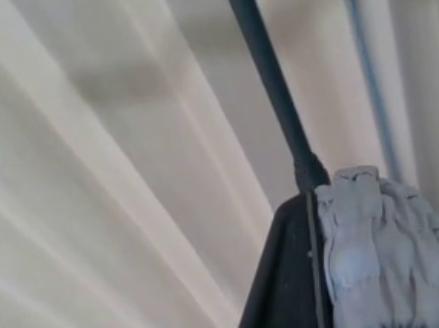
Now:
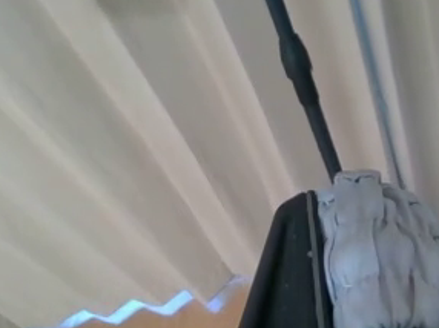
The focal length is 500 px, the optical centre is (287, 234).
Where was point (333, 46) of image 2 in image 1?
[346, 131]
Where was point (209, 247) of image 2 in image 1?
[206, 327]
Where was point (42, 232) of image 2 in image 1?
[22, 316]
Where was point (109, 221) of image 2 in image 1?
[96, 305]
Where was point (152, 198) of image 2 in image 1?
[144, 282]
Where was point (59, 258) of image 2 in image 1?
out of view
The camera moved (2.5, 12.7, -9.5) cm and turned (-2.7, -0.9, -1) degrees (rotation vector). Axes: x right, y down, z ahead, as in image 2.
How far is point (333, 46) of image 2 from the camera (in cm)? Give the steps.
Match in image 1: (346, 131)
Lens distortion: small
Without the rotation = (346, 131) rotated by (2.7, 0.9, 1) degrees = (357, 107)
Parallax in y = 107 − 46 = 61 px
Pixels from centre = 107 − 234 = -127 px
Depth = (focal length × move down − pixels from centre × move ahead) / parallax = (500 × 12.7 − (-127) × (-9.5)) / 61 = (6350 − 1206.5) / 61 = 5143.5 / 61 = 84.3 cm
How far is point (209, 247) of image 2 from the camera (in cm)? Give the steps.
Match in image 1: (206, 327)
Lens distortion: small
Without the rotation = (206, 327) rotated by (2.7, 0.9, 1) degrees = (213, 301)
Parallax in y = 301 − 247 = 54 px
Pixels from centre = 301 − 234 = 67 px
Depth = (focal length × move down − pixels from centre × move ahead) / parallax = (500 × 12.7 − 67 × (-9.5)) / 54 = (6350 − (-636.5)) / 54 = 6986.5 / 54 = 129.4 cm
